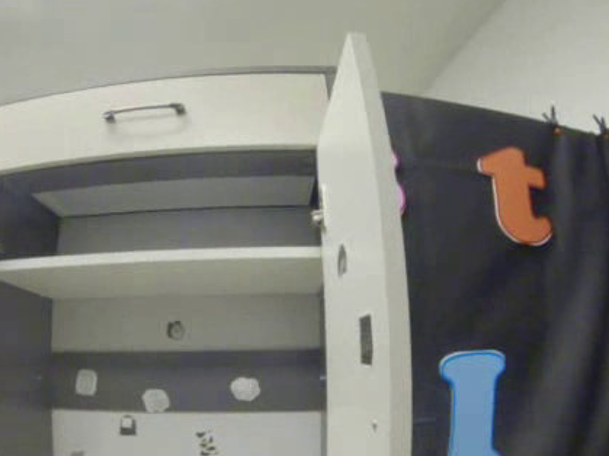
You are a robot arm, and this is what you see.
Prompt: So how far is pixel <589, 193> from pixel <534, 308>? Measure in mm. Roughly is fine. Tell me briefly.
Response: Best guess: 415 millimetres.

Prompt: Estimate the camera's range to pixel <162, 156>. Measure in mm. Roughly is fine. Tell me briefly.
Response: 601 millimetres.

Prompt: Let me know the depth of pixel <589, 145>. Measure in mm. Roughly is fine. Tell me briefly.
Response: About 1138 millimetres from the camera.

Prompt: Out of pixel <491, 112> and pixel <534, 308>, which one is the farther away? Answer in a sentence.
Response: That's pixel <491, 112>.

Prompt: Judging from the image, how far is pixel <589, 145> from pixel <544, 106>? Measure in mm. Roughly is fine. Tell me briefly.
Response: Around 616 millimetres.

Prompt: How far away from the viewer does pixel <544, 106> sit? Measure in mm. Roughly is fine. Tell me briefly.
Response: About 1658 millimetres.

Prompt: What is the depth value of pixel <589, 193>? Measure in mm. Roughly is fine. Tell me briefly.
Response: 1069 millimetres from the camera.

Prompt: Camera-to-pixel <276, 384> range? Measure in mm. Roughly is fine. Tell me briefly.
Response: Depth: 749 millimetres.

